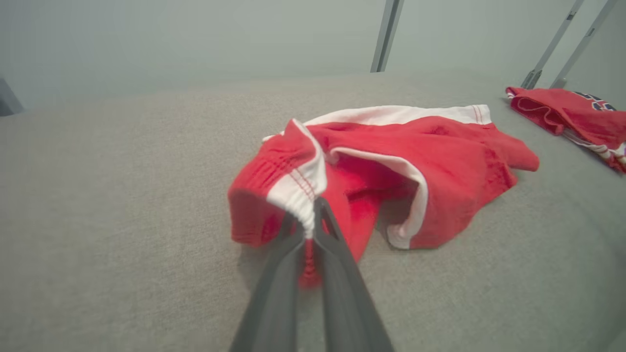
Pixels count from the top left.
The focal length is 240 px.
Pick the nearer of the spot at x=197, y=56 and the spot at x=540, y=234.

The spot at x=540, y=234 sits closer.

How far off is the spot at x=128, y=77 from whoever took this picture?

Somewhere near 57.9 cm.

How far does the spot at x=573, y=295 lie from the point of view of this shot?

18.2 cm or so.

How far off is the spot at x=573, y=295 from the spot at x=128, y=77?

Straight line: 85.8 cm.

